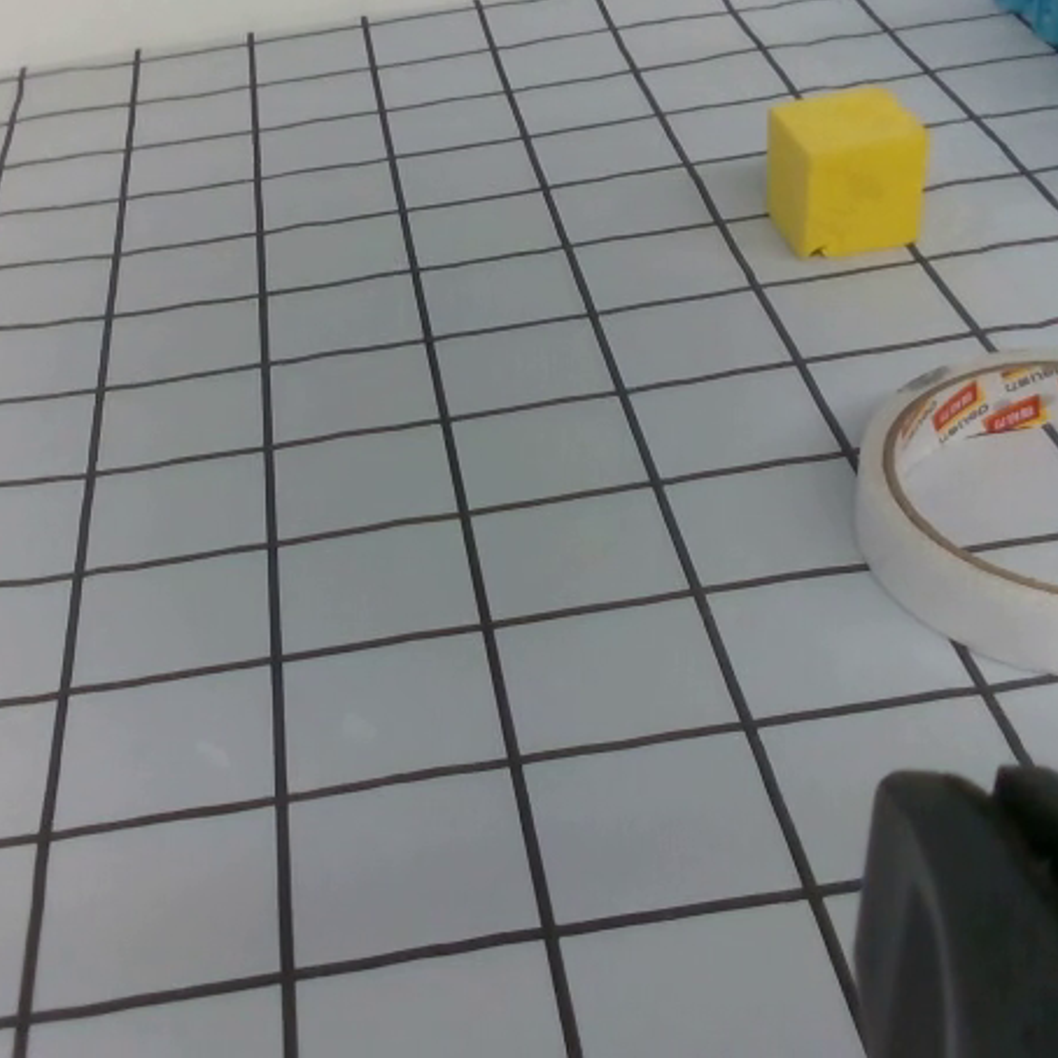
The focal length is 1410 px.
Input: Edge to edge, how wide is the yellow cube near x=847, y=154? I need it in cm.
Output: roughly 5 cm
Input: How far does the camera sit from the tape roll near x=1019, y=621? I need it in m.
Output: roughly 0.31 m
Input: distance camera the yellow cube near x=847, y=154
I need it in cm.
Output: roughly 44 cm
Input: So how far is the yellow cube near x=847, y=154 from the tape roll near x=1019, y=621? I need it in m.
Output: roughly 0.18 m
